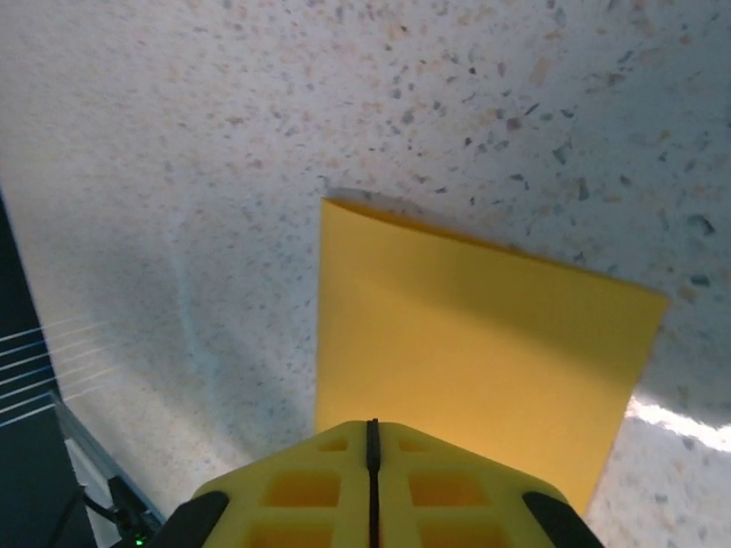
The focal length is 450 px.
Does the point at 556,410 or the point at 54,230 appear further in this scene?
the point at 54,230

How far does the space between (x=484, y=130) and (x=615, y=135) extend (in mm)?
28

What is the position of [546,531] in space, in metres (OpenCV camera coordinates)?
(0.022, 0.031, 0.054)

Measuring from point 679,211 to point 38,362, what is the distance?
69.9 cm

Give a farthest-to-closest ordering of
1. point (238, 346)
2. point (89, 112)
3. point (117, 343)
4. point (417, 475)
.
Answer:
point (117, 343), point (89, 112), point (238, 346), point (417, 475)

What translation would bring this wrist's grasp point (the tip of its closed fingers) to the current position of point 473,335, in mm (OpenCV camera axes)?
(27, -19, 27)

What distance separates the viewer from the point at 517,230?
4.13 inches

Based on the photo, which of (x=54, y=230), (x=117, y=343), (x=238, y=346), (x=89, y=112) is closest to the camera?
(x=238, y=346)

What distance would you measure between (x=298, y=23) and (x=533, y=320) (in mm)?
109

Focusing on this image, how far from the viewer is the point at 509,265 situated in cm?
10.8

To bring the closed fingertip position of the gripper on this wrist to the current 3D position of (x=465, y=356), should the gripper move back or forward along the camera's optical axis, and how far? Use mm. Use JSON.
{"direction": "forward", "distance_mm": 31}

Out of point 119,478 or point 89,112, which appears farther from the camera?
point 119,478

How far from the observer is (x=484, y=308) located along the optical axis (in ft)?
0.38

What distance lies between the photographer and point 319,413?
180 millimetres

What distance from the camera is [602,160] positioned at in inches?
3.51

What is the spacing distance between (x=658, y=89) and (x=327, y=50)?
0.09 metres

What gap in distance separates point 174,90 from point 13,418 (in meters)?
0.59

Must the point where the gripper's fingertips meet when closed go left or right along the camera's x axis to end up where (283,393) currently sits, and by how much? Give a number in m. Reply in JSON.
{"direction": "left", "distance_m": 0.038}

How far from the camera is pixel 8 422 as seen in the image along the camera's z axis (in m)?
0.57

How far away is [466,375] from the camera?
12.5cm

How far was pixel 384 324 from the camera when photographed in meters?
0.14

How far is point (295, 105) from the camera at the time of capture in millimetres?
143

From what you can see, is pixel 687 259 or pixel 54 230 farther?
pixel 54 230

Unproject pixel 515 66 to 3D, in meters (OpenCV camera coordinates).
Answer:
(0.032, -0.046, 0.095)

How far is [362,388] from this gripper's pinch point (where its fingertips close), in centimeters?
6.5

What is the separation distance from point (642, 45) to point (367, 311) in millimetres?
98

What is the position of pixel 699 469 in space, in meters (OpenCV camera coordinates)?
(0.069, 0.040, 0.092)
